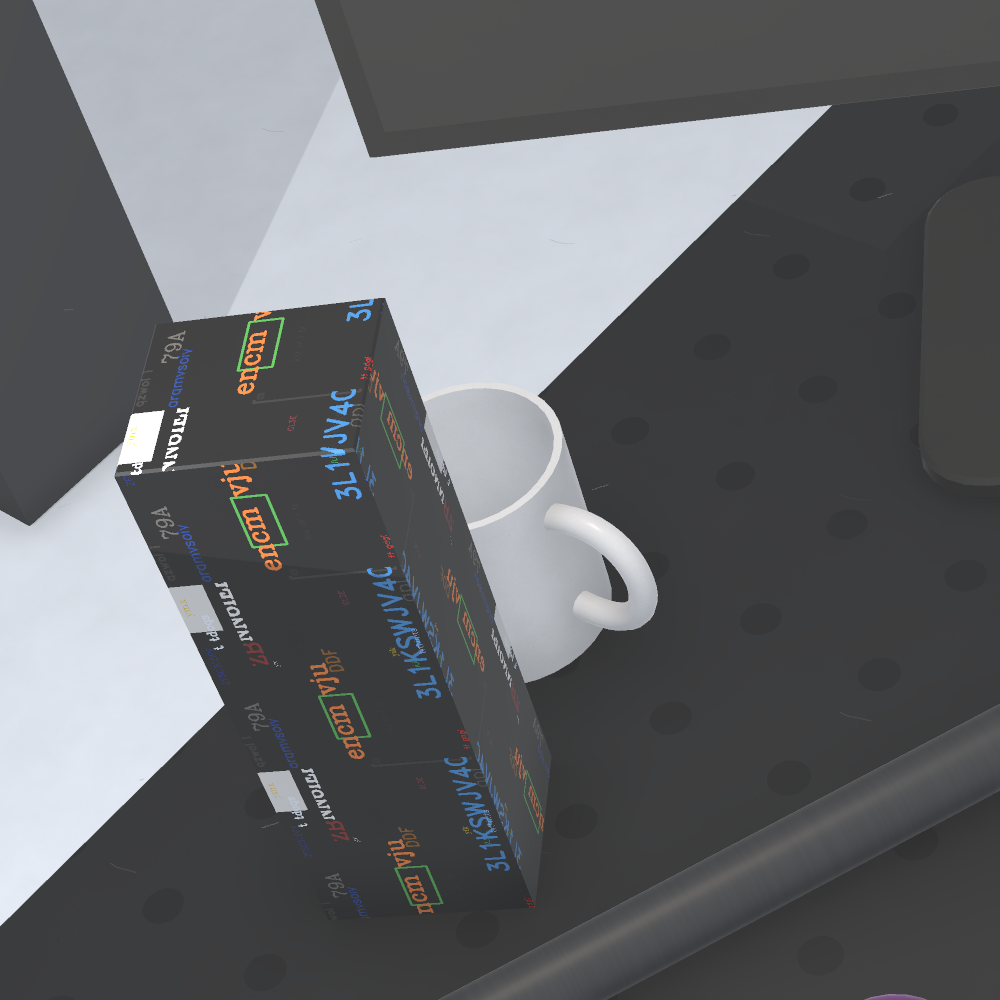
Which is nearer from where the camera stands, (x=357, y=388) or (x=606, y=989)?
(x=357, y=388)

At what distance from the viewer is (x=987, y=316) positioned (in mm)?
1048

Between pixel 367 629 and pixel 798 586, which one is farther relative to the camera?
pixel 798 586

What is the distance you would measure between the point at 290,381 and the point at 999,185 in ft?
1.33

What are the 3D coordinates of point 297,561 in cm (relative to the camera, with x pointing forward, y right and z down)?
(80.5, -5.9, 1.8)

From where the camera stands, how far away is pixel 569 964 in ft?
2.85

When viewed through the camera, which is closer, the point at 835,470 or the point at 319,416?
the point at 319,416

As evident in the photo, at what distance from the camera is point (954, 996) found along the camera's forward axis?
2.811 feet

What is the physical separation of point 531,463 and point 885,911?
217mm

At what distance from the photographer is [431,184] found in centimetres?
258.1

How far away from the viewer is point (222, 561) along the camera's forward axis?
809 millimetres

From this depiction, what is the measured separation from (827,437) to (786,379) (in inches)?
1.48

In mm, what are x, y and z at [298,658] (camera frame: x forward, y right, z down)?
(837, -61, 48)

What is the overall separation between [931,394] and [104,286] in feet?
4.64

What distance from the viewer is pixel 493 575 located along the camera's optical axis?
950 millimetres

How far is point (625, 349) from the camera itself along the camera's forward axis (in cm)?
109.9

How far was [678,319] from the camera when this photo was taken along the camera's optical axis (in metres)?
1.10
